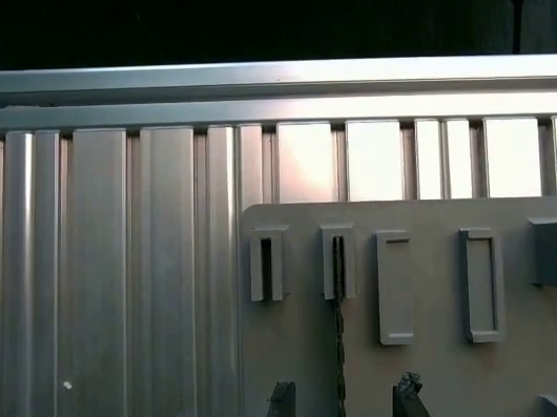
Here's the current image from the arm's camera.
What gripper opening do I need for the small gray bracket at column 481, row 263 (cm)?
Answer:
1.9 centimeters
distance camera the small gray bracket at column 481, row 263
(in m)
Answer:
0.219 meters
